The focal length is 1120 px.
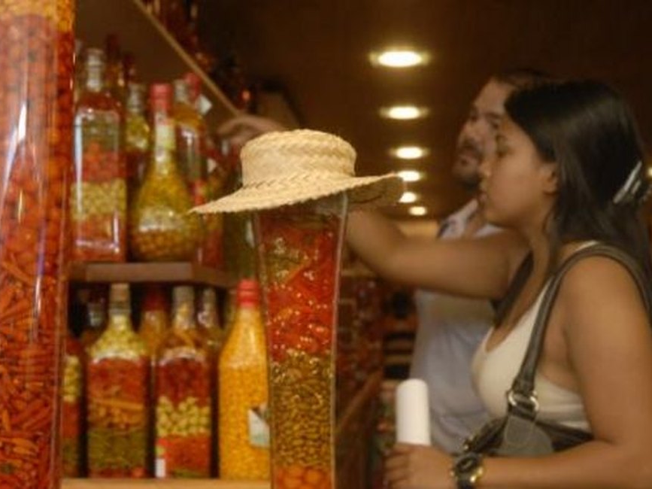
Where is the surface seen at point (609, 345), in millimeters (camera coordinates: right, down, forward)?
(395, 141, 1578)

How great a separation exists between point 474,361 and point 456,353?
98 centimetres

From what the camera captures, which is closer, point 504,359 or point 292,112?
point 504,359

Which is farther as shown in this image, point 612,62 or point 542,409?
point 612,62

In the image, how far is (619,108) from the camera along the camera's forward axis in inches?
72.8

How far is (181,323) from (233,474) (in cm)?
25

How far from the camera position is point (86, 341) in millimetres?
1798

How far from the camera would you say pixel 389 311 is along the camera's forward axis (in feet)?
32.5

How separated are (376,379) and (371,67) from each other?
1.52m

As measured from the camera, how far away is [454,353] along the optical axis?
2.86m

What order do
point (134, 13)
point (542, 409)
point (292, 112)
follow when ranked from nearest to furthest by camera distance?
1. point (542, 409)
2. point (134, 13)
3. point (292, 112)

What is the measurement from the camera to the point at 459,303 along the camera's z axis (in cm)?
288

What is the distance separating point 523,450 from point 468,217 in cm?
149

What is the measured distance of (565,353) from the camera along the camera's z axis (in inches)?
65.5

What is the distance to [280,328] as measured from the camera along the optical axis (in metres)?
0.89

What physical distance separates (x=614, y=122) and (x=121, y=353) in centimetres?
87

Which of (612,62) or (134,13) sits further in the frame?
(612,62)

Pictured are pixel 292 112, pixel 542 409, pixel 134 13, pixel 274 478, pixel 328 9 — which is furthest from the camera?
pixel 292 112

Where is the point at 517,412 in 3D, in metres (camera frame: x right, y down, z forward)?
(0.28, 0.25, 1.65)

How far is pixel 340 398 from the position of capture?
9.37ft

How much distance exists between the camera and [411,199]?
34.6ft

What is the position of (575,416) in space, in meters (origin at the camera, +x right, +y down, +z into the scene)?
(0.37, 0.25, 1.68)

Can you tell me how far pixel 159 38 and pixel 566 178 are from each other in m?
0.98
